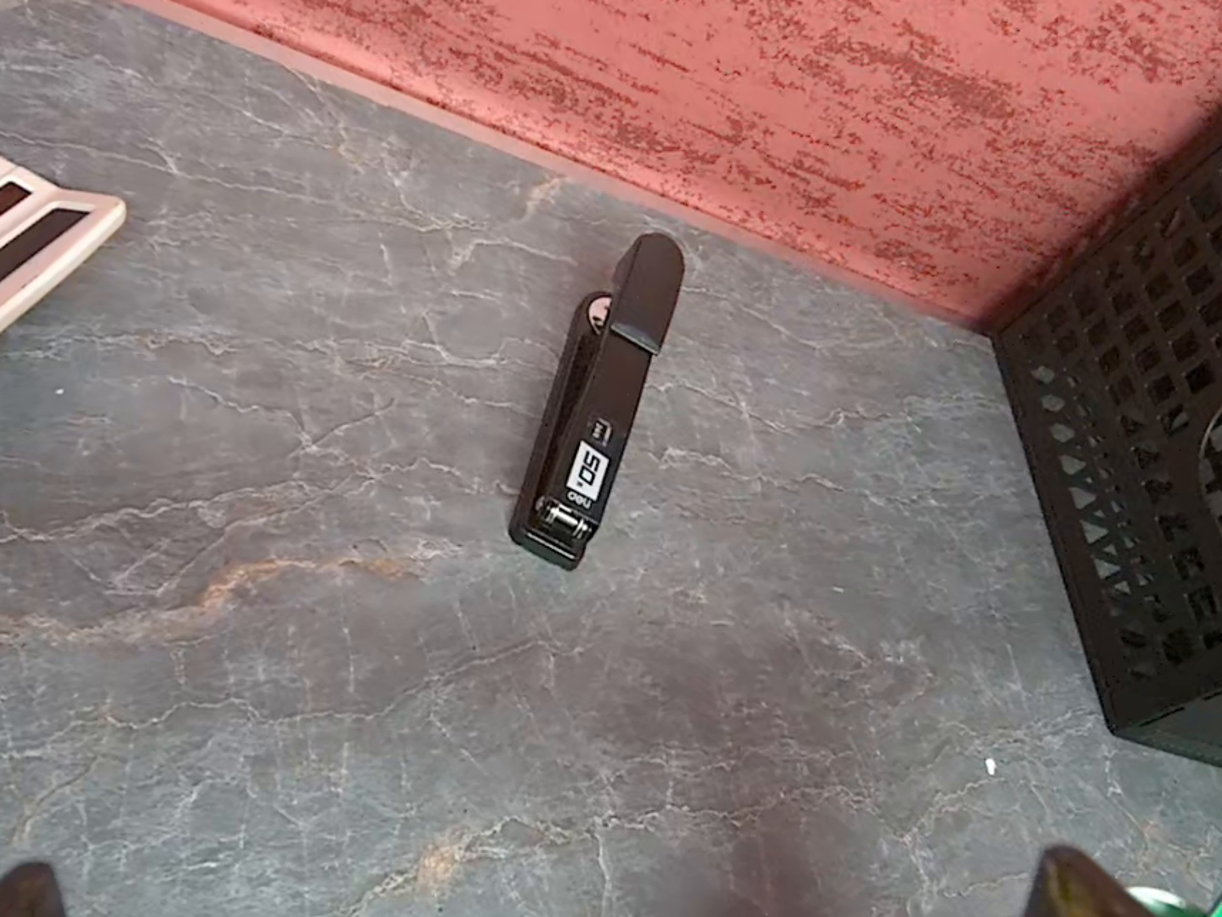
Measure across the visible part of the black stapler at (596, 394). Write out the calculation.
Real size ~ 14.9 cm
Edge pixels: (540, 555), (653, 233)
Size in the image = sqrt((653 - 540)**2 + (555 - 233)**2) = 341 px
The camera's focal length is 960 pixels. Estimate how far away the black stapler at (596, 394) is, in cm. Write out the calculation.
Depth = focal length * real size / size in the image = 960 * 14.9 / 341 = 41.9 cm
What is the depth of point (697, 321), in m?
0.528
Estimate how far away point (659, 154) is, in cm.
58.6
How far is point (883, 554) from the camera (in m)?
0.490
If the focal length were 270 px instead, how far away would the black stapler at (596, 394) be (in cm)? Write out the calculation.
Depth = focal length * real size / size in the image = 270 * 14.9 / 341 = 11.8 cm
